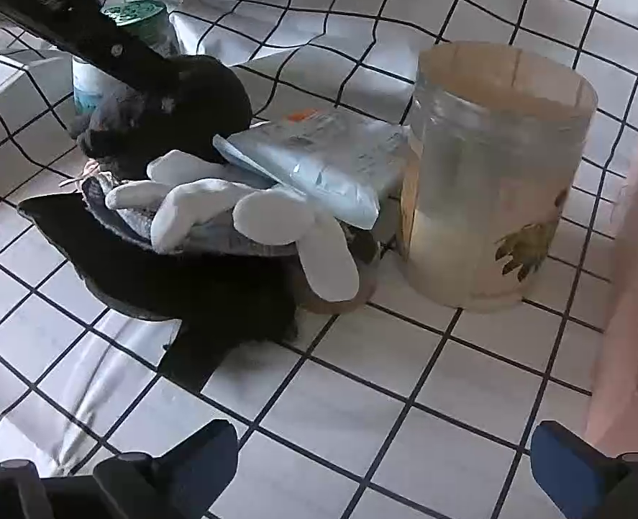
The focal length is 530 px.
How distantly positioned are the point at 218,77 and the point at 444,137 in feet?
0.416

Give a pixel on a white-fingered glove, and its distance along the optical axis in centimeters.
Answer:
[239,211], 20.2 centimeters

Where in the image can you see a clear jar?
[490,175]

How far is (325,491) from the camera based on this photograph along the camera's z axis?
17.7 centimetres

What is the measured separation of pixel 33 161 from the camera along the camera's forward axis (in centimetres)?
34.2

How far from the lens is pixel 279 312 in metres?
0.229

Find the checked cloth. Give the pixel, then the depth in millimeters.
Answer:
(375, 391), 208 millimeters

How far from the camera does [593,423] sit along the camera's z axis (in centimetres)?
18.2

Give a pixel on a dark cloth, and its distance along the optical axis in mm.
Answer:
[203, 283], 212 mm

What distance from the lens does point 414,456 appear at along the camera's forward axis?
0.187m

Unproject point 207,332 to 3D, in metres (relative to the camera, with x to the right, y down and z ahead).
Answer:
(-0.044, 0.028, 0.206)

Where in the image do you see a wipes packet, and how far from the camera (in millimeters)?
[325,154], 263 millimeters

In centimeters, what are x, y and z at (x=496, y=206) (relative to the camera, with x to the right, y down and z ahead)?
(6.8, -2.1, 19.9)

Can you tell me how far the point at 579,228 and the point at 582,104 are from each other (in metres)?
0.122

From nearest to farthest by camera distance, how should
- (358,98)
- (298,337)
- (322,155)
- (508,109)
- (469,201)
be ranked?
1. (508,109)
2. (469,201)
3. (298,337)
4. (322,155)
5. (358,98)

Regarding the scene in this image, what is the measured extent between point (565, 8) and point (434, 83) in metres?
0.204

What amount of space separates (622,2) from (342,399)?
0.301 m

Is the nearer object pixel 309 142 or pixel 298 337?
pixel 298 337

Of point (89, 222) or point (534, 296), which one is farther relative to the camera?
point (534, 296)

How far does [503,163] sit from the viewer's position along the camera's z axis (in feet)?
0.613

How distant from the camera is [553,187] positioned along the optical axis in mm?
195

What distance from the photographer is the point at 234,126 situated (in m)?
0.266
